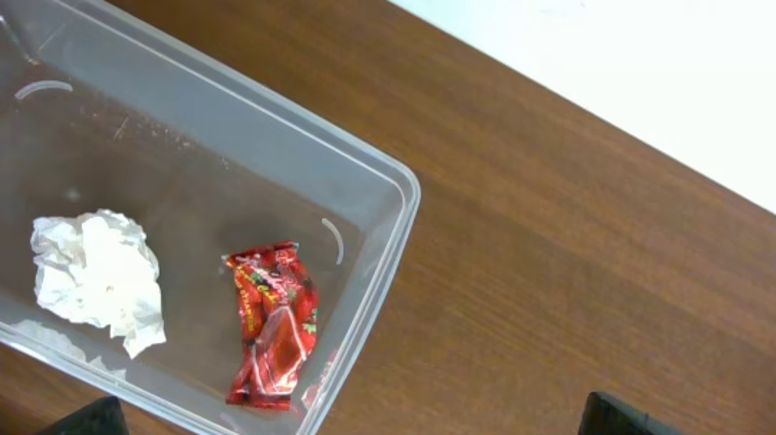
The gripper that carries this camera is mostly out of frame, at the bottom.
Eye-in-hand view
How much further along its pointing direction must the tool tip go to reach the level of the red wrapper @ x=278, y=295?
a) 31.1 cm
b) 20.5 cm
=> b
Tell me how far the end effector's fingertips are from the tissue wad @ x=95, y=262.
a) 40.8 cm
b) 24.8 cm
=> b
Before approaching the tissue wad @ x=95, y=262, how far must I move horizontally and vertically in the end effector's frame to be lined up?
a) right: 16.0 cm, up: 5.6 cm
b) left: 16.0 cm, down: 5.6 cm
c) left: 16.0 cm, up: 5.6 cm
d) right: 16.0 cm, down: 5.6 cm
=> b
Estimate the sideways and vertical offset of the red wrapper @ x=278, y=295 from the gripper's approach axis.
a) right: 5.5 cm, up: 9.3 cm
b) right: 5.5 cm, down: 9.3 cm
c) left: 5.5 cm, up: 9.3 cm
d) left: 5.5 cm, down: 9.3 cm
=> d
